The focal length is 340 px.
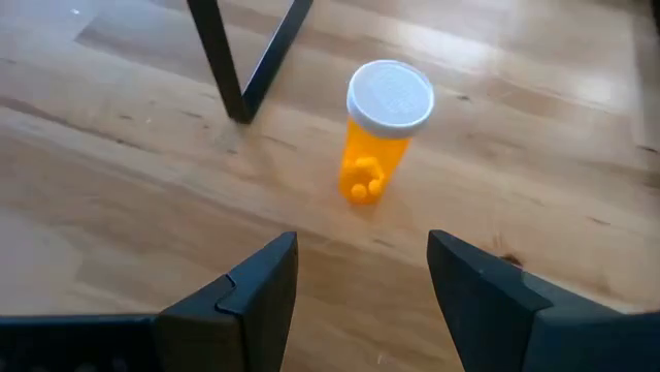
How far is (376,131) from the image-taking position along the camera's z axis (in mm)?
98

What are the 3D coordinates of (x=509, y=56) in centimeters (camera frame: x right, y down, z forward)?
(10.6, -7.9, 20.2)

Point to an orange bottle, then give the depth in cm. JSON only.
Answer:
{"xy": [378, 140], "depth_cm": 10.1}

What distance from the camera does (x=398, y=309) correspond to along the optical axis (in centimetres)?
13.2

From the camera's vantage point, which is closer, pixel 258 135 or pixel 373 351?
pixel 373 351

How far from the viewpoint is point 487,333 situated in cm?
7.3

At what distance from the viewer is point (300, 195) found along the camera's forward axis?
15.0 cm

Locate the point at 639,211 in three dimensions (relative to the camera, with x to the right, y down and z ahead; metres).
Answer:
(0.148, 0.012, 0.161)

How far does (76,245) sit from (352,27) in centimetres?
17.8

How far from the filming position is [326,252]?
0.139 meters

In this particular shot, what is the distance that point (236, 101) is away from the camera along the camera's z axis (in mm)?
147

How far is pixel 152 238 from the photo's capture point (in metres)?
0.135

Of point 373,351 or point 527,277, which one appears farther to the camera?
point 373,351

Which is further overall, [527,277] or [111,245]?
[111,245]

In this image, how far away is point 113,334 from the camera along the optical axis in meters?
0.034

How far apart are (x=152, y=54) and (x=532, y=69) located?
218 millimetres

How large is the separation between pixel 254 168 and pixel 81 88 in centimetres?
9.9

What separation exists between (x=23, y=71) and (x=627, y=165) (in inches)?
12.34
